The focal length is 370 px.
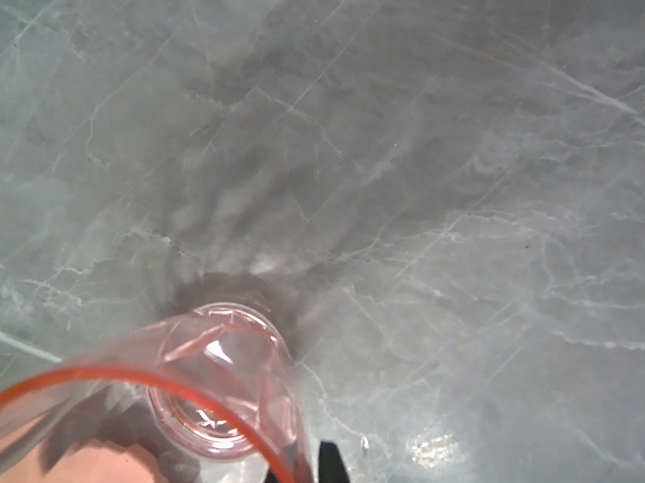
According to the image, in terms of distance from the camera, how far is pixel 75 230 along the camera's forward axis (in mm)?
157

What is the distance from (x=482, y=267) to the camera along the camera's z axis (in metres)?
0.161

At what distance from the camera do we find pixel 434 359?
6.42 inches

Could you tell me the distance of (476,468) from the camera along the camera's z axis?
16.6 centimetres

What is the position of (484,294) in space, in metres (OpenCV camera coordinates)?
(0.069, 0.022, 0.162)

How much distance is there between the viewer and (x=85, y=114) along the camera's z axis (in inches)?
6.11

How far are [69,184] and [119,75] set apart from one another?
5.0 cm

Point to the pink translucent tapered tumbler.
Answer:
[210,390]

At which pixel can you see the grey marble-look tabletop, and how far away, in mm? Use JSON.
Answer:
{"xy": [492, 165], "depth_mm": 159}

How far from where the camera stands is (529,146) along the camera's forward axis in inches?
6.27

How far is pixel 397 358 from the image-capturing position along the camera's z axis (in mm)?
163

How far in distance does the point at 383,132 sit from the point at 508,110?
52 mm

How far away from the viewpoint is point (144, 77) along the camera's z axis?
15.5cm

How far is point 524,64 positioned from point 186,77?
0.141 m

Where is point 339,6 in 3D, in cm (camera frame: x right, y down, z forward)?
(0.7, -9.1, 15.5)

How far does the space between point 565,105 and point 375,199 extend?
85 millimetres
